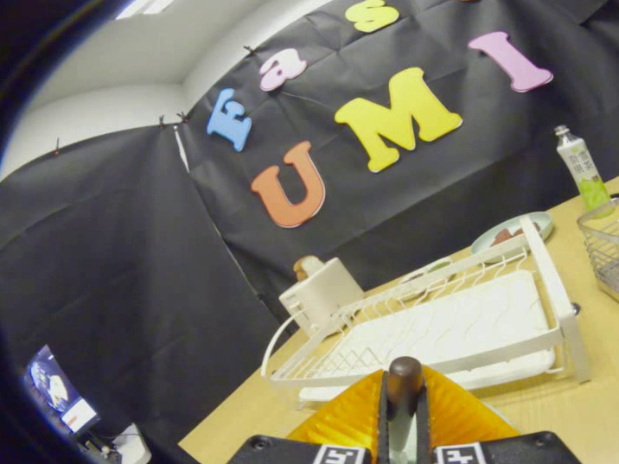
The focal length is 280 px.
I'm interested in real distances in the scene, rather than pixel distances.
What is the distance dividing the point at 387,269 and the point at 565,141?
0.710m

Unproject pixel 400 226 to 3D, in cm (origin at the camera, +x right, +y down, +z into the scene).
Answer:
(28.9, -2.1, 85.5)

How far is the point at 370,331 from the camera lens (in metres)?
0.509

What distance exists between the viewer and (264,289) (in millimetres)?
1229

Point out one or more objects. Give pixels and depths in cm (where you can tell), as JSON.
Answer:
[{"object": "plate", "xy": [542, 221]}, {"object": "spoon", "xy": [404, 389]}, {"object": "green tube", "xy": [582, 168], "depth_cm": 30.8}, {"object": "white dish rack", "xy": [448, 329], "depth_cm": 35.3}]

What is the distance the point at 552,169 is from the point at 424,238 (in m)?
0.483

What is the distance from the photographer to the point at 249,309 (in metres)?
1.211

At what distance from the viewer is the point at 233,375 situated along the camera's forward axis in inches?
40.54

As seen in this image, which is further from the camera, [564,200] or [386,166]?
[386,166]

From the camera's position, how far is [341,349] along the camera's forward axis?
49.9cm

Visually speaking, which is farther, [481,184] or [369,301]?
[481,184]

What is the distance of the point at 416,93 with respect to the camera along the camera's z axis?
0.756 meters

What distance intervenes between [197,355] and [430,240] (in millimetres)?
1055

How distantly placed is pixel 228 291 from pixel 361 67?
116.0 centimetres

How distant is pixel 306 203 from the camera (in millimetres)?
1030

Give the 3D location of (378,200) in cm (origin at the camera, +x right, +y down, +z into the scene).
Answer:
(21.9, -12.1, 88.3)

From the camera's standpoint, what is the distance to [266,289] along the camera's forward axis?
122.4 cm

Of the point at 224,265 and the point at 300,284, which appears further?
the point at 224,265
